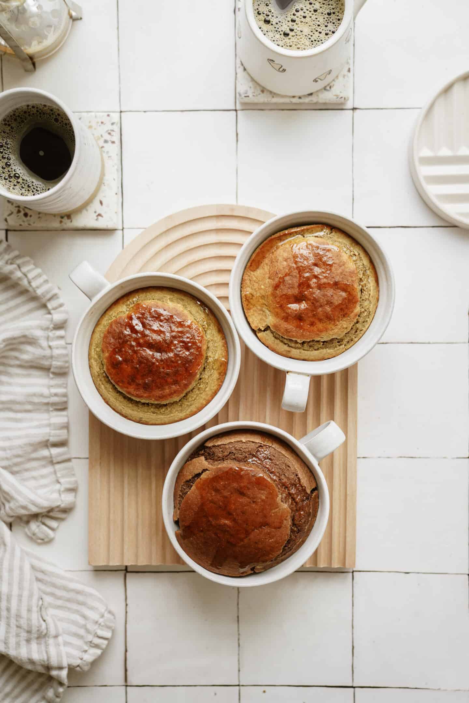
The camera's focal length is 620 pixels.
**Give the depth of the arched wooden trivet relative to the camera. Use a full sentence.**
Measured from the camera, the arched wooden trivet is 20.4 inches away.

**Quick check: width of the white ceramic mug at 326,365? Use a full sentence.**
From the image, the width of the white ceramic mug at 326,365 is estimated at 4.9 inches.

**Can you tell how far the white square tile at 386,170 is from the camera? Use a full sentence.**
The white square tile at 386,170 sits 21.2 inches from the camera.

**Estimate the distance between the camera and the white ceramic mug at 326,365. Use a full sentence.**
Along the camera's viewing axis, the white ceramic mug at 326,365 is 18.7 inches out.

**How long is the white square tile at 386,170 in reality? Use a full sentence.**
Measured along its longest side, the white square tile at 386,170 is about 4.0 inches.

